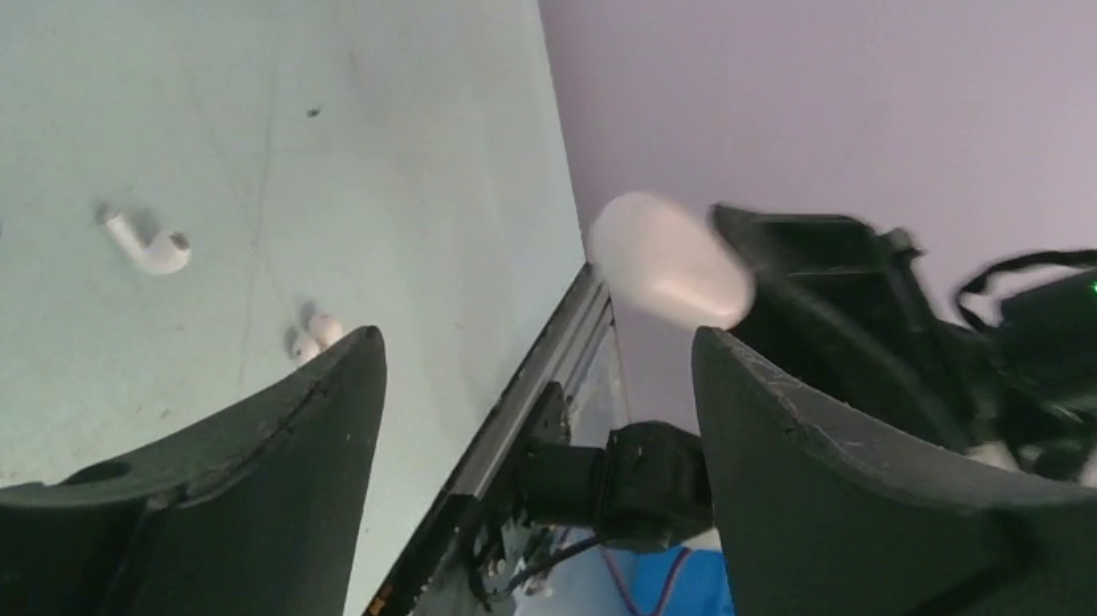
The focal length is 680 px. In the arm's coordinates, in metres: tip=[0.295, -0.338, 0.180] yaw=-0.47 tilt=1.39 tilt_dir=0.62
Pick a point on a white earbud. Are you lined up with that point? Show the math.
White earbud: at (162, 257)
Where the gripper would land, going straight down: (24, 349)
Offset right in the picture ~ 0.040 m
Offset up in the picture ~ 0.035 m
Picture right, in the arm's axes = (cos(yaw), sin(yaw)) = (cos(-0.47), sin(-0.47)) = (0.892, -0.453)
Picture up, in the arm's axes = (-sin(yaw), cos(yaw)) = (0.453, 0.892)
Move = offset right * picture right + offset up * picture up = 0.040 * (0.892, -0.453) + 0.035 * (0.453, 0.892) = (0.052, 0.013) m
New position = tip + move = (0.295, -0.338) + (0.052, 0.013) = (0.347, -0.325) m
Length of the move = sqrt(0.052**2 + 0.013**2) = 0.054 m
Lined up (within 0.02 m)? 0.054 >= 0.02, so no
